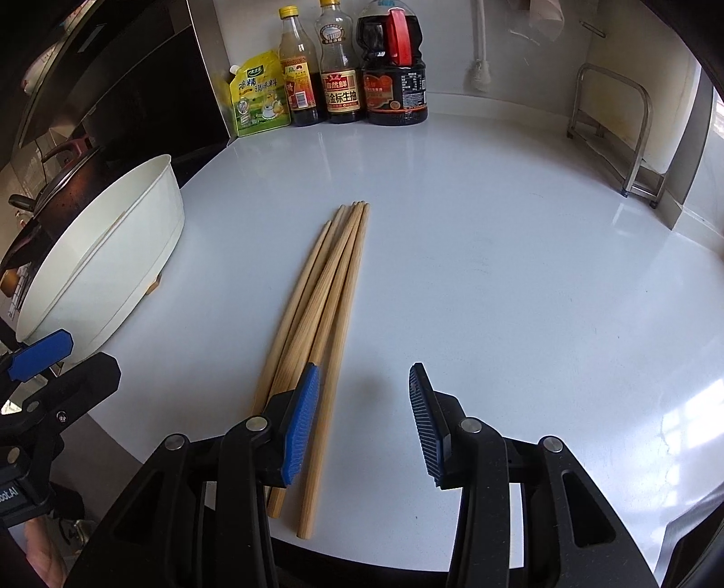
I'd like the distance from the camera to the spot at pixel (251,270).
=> 0.205 m.
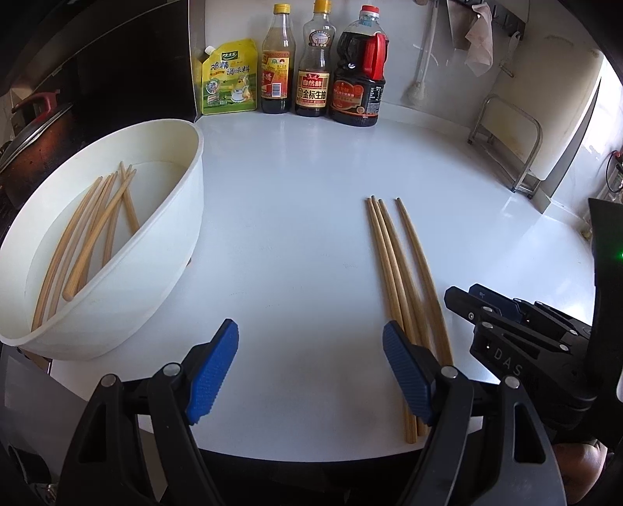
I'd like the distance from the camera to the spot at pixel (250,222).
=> 0.223 m.
